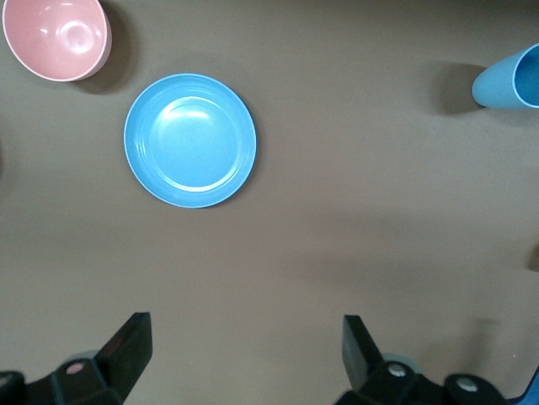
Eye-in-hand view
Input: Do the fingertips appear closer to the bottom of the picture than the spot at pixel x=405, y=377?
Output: no
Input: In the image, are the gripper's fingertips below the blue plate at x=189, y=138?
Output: yes
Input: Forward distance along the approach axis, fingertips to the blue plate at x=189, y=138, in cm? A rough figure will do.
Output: 36 centimetres
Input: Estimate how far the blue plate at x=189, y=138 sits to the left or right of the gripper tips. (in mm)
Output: 113 millimetres to the left
